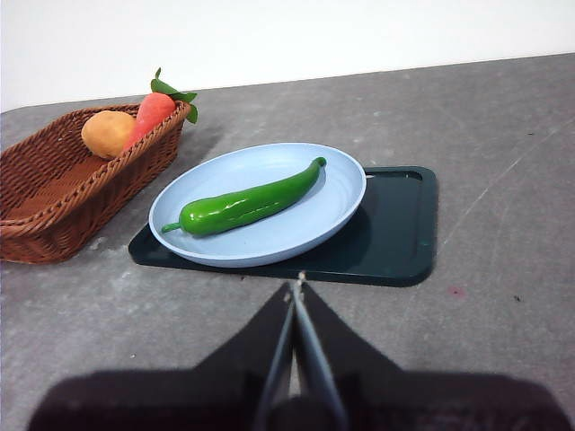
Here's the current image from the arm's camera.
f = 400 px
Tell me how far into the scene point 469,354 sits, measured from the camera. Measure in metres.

Its depth is about 0.238 metres.

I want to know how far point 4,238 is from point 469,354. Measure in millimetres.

Approximately 353 millimetres.

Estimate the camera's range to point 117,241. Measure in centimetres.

It's roughly 39.8 centimetres from the lens.

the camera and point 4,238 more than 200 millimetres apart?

yep

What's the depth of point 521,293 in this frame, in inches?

Roughly 10.5 inches.

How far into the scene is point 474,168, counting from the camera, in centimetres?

About 39.5 centimetres from the camera.

